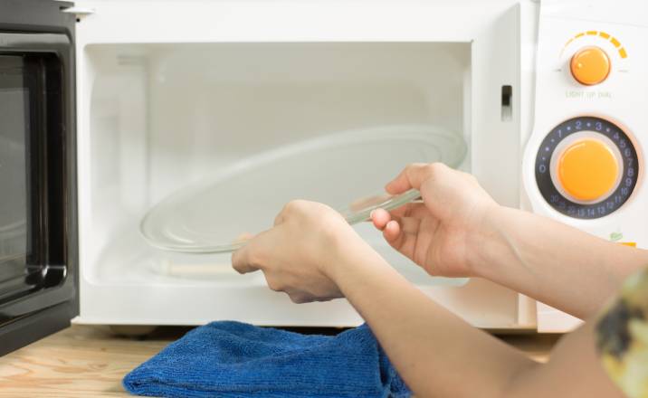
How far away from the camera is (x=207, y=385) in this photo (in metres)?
0.73

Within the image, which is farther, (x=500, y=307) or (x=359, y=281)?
(x=500, y=307)

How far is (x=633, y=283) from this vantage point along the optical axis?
0.35m

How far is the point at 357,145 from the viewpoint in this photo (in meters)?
1.07

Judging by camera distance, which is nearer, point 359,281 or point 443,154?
point 359,281

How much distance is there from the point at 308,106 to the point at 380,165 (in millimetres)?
121

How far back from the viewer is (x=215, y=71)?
43.4 inches

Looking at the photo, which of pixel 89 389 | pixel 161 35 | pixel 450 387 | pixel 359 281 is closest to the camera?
pixel 450 387

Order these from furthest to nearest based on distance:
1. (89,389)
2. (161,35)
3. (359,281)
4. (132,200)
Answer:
(132,200)
(161,35)
(89,389)
(359,281)

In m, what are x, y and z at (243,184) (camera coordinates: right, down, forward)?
(-0.10, -0.02, 1.07)

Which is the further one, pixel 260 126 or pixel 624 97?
pixel 260 126

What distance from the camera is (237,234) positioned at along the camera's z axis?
3.45ft

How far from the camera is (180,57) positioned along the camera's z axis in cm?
110

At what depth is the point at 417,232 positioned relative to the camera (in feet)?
2.91

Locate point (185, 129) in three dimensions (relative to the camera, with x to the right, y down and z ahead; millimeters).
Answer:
(-181, -90, 1113)

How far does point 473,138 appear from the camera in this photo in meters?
0.89

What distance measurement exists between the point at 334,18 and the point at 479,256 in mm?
290

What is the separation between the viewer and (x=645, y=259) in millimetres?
687

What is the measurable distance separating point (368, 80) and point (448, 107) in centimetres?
11

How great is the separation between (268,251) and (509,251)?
221 mm

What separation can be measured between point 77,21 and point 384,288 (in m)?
0.51

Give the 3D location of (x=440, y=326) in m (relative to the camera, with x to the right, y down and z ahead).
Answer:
(0.07, 0.08, 0.52)

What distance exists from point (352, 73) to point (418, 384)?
24.6 inches
